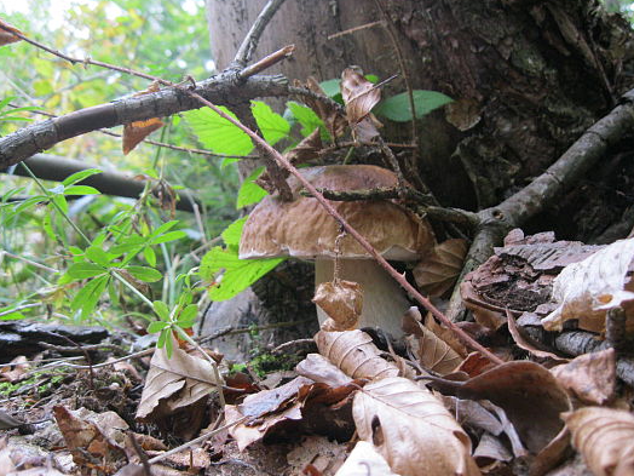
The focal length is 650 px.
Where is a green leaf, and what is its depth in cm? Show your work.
Location: (232, 271)
Edges: (200, 275), (283, 259)
Size in pixels = √((283 − 200)² + (275 − 259)²) = 85 px
Physical size ≈ 5.8 cm
Distance from the camera = focal length × physical size ÷ size in pixels = 650 × 5.8 ÷ 85 = 44.4 cm
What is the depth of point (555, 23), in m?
0.43
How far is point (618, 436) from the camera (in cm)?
20.7
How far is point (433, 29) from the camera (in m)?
0.43
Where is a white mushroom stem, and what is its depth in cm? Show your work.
Location: (373, 291)
Edges: (316, 258), (403, 332)
Size in pixels = √((403 − 316)² + (332 − 258)²) = 114 px
Physical size ≈ 7.3 cm
Distance from the camera = focal length × physical size ÷ size in pixels = 650 × 7.3 ÷ 114 = 41.6 cm
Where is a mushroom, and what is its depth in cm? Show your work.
Location: (322, 233)
Edges: (259, 204), (414, 259)
Size in pixels = √((414 − 259)² + (259 − 204)²) = 164 px
Physical size ≈ 9.9 cm
Distance from the camera = focal length × physical size ÷ size in pixels = 650 × 9.9 ÷ 164 = 39.2 cm
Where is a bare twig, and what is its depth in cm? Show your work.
Location: (351, 231)
Edges: (194, 93), (499, 362)
Size in pixels = √((499 − 194)² + (362 − 93)²) = 407 px
Physical size ≈ 21.8 cm
Distance from the camera = focal length × physical size ÷ size in pixels = 650 × 21.8 ÷ 407 = 34.8 cm
